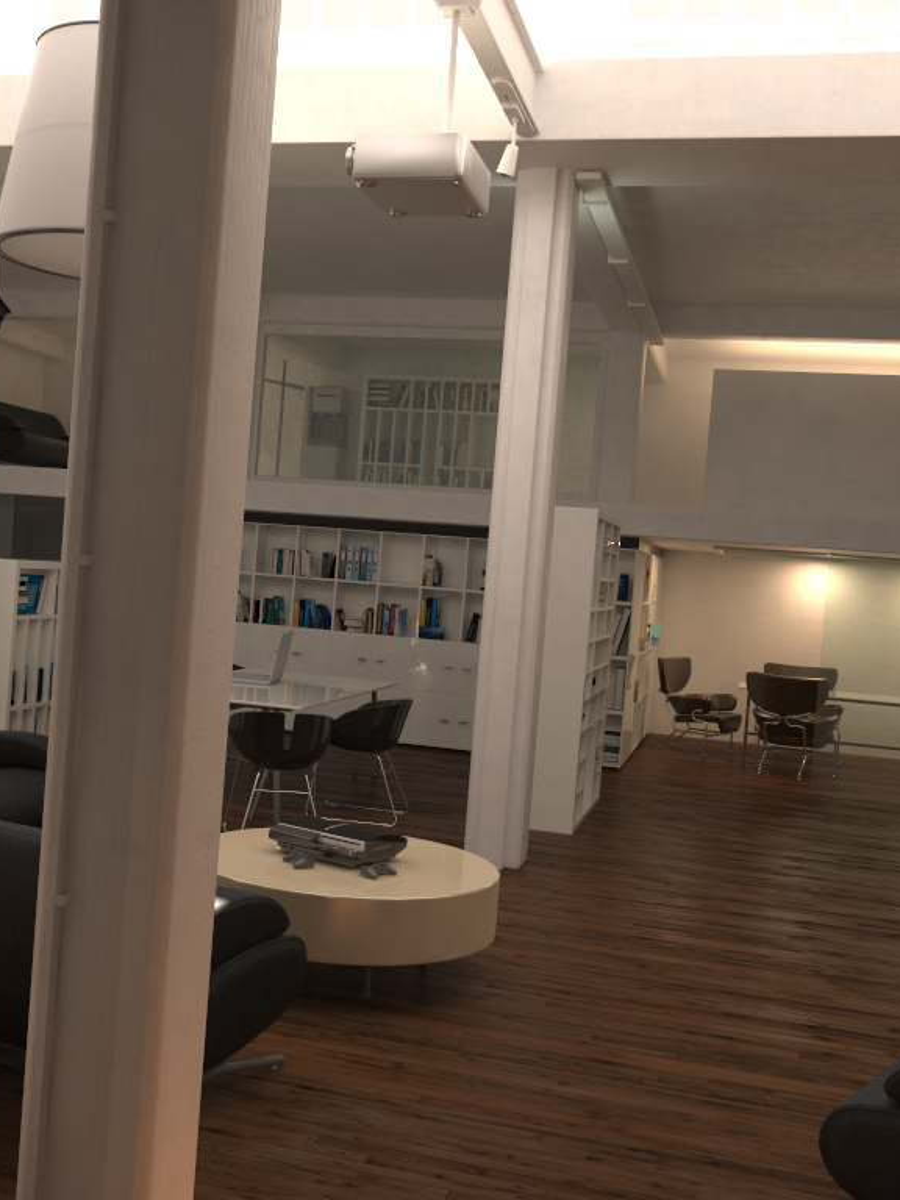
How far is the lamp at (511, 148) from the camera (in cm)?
873.4
